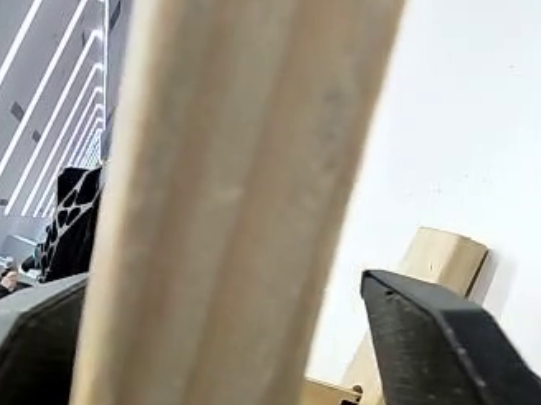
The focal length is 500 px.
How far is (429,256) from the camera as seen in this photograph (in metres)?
0.244

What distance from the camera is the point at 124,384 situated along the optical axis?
52mm

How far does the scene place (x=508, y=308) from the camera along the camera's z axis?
0.220 meters

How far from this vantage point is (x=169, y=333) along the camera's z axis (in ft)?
0.169

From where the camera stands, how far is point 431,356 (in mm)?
69

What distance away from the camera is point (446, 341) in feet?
0.218

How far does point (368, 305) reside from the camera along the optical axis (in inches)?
3.75

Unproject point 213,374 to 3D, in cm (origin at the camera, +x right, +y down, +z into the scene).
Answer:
(-0.6, 2.0, 5.5)

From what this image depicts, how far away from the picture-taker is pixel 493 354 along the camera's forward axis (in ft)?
0.208

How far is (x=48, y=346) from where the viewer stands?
0.202ft
